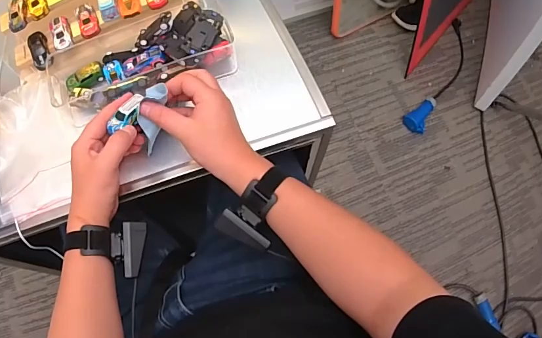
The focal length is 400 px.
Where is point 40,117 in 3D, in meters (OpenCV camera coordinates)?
(-0.333, -0.082, 0.519)

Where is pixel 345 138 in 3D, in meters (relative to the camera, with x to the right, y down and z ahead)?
(0.242, -0.098, 1.295)

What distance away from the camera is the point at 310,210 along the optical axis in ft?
1.41

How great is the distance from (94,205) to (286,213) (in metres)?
0.22

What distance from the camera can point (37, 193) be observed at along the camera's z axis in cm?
47.8

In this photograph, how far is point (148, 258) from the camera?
0.58m

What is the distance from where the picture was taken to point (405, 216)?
123.3cm

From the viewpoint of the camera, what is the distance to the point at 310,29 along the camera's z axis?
1524 millimetres

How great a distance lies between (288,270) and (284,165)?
20.0 cm

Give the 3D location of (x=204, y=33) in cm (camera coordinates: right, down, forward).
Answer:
(-8.2, -18.1, 51.2)

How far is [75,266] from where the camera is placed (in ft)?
1.31

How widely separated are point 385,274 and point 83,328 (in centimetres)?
31.7

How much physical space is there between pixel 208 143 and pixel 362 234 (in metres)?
0.20

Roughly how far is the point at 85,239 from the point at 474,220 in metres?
1.23

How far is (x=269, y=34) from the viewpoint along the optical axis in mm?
590

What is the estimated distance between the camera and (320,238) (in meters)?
0.42

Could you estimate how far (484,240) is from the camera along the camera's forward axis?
4.006ft
